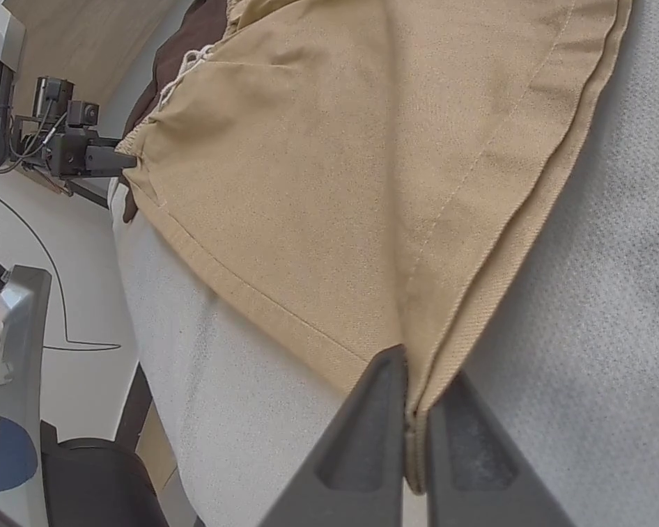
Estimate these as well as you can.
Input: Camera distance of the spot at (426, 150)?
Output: 120 millimeters
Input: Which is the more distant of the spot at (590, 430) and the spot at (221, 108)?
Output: the spot at (221, 108)
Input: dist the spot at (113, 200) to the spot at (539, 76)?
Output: 881 millimeters
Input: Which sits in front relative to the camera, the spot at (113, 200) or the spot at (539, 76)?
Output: the spot at (539, 76)
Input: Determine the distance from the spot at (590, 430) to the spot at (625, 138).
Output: 80 millimeters
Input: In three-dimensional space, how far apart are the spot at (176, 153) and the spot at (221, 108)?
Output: 71 millimeters
